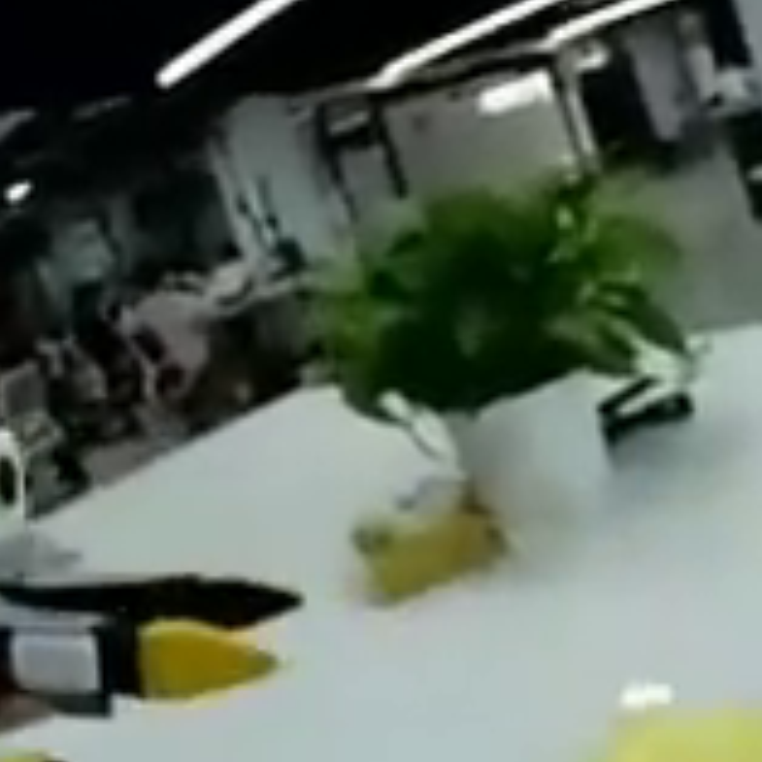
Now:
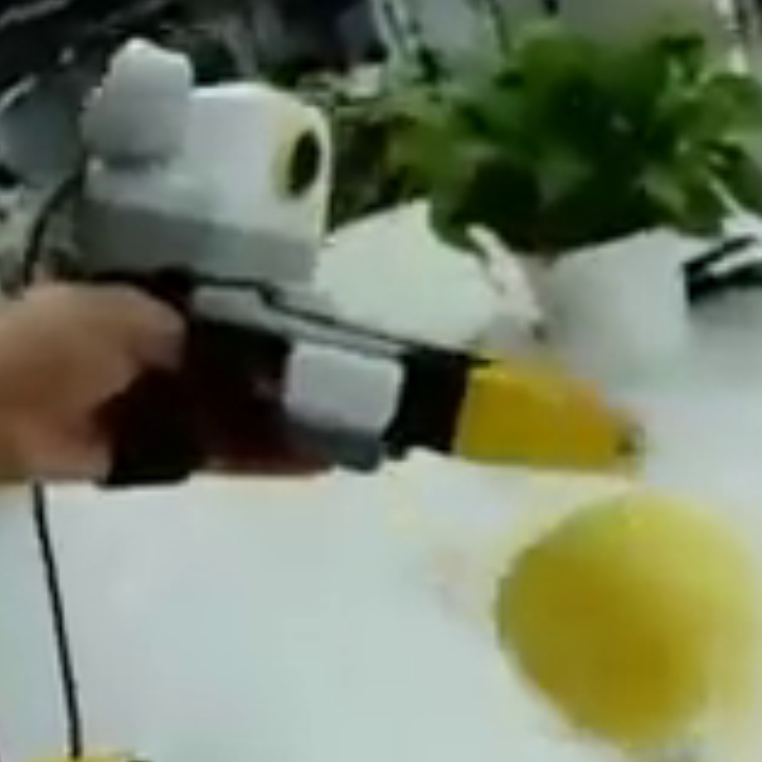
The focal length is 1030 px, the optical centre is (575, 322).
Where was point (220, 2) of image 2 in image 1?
[75, 211]
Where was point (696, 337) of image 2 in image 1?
[617, 474]
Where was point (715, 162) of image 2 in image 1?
[616, 304]
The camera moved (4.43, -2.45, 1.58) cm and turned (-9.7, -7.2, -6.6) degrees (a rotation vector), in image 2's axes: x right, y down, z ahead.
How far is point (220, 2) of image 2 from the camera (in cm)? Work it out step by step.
In image 1: (75, 211)
Lens distortion: too large to triangulate
Depth ≈ 573.0 cm
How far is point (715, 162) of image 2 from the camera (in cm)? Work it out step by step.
In image 1: (616, 304)
Lens distortion: small
With the camera's turn undone = (616, 304) rotated by (9.7, 7.2, 6.6) degrees = (761, 139)
Disparity in x = 761 - 715 = 46 px
Pixels from centre = 761 - 575 = 186 px
Depth = (focal length × move right - pixels from centre × move ahead) / disparity = (1030 × 4.43 - 186 × 1.58) / 46 = (4562.9 - 293.88) / 46 = 4269.02 / 46 = 92.8 cm
